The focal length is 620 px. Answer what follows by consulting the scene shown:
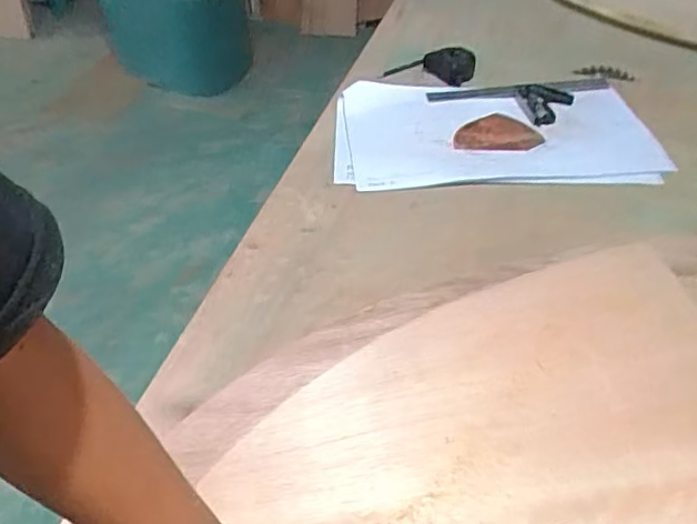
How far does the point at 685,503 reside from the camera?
47.9 cm

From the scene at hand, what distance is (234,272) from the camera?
2.339 ft

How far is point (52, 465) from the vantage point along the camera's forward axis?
312 millimetres

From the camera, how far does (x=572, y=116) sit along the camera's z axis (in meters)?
0.896

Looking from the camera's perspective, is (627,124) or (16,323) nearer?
(16,323)

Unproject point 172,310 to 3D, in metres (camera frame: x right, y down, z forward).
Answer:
(-0.489, 0.134, 1.727)

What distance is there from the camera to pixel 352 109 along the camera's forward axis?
907 millimetres

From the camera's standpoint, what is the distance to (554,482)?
0.490 metres

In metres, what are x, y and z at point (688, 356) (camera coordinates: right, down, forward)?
(0.314, 0.088, 0.574)

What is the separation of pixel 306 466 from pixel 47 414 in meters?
0.253

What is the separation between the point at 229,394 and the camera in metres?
0.578

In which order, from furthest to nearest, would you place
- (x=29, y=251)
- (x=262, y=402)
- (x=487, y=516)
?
(x=262, y=402), (x=487, y=516), (x=29, y=251)

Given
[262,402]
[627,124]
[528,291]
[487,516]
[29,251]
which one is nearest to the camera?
[29,251]

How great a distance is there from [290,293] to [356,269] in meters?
0.080

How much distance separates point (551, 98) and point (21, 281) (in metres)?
0.855

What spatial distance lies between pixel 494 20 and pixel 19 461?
0.948 meters

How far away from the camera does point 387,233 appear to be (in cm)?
74.4

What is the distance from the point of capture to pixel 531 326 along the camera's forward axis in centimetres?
60.1

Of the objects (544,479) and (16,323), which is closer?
(16,323)

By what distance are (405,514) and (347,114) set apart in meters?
0.592

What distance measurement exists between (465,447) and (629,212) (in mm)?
411

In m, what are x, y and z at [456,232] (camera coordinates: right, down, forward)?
(0.127, -0.034, 0.728)

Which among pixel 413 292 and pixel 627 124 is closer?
pixel 413 292
